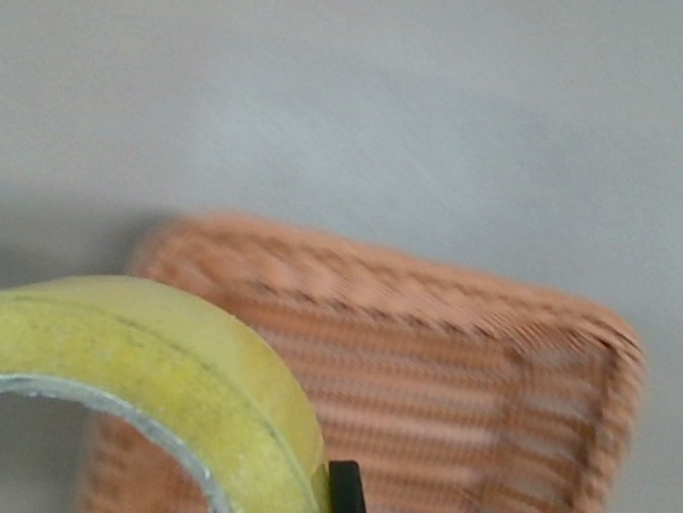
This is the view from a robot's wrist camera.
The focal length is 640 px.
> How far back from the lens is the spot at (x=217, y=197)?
roughly 31.7 centimeters
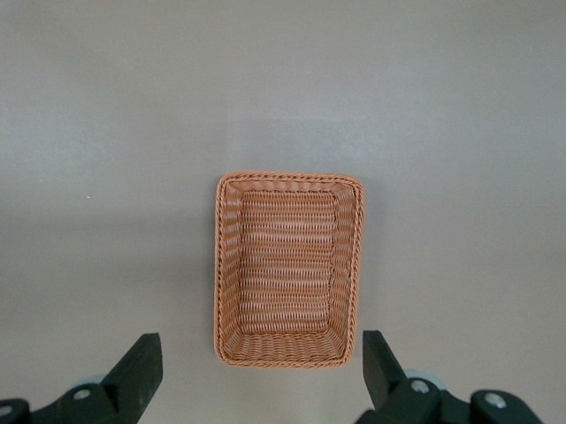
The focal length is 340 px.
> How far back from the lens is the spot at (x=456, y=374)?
roughly 66.9 centimeters
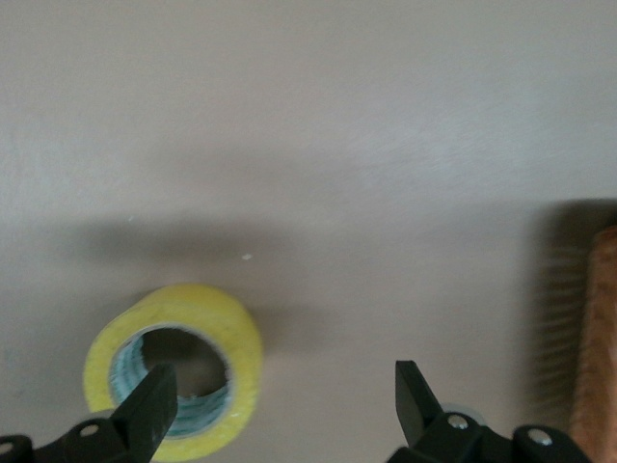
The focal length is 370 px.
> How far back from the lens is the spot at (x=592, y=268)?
roughly 26.5 centimeters
